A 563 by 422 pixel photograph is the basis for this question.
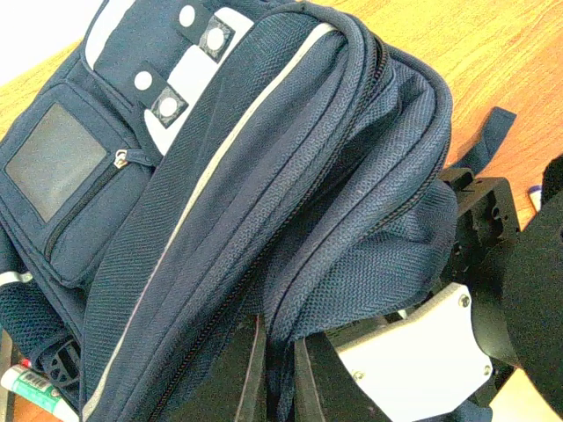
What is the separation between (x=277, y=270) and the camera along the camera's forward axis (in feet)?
0.29

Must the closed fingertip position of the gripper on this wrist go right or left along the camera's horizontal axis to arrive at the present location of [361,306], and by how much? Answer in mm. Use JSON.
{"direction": "right", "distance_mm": 21}

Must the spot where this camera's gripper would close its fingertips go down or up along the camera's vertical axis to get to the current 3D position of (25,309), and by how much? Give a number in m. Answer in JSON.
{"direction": "down", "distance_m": 0.049}

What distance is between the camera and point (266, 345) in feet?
0.26

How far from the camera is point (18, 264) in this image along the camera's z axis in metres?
0.30

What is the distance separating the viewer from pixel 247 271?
9.4 cm

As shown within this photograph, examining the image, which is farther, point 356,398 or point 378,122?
point 378,122

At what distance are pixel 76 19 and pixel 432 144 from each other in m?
0.54

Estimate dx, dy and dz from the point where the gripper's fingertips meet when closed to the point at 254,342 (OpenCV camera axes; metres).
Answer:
(-0.006, -0.006, -0.020)

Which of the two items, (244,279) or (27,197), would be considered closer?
(244,279)

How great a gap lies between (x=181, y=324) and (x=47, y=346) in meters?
0.27

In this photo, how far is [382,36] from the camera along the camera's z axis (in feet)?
1.39

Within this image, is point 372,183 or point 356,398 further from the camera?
point 372,183

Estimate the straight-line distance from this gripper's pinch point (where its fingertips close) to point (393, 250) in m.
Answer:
0.04

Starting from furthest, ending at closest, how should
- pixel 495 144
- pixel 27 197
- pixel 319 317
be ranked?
pixel 495 144
pixel 27 197
pixel 319 317

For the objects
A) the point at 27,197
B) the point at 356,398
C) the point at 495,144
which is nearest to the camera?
the point at 356,398

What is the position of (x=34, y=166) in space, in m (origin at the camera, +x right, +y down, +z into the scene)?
(-0.217, -0.041, 0.303)

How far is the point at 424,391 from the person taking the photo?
13.9cm

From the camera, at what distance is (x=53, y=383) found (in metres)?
0.29

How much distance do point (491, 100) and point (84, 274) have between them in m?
0.44

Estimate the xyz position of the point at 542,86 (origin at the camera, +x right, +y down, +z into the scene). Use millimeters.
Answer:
(292, -140, 376)

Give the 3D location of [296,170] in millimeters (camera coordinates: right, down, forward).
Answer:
(5, -11, 88)

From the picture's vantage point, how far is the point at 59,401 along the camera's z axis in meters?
0.29

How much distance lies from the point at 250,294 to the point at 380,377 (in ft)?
0.23

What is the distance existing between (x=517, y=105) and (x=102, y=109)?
1.393ft

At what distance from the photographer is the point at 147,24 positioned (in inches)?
11.23
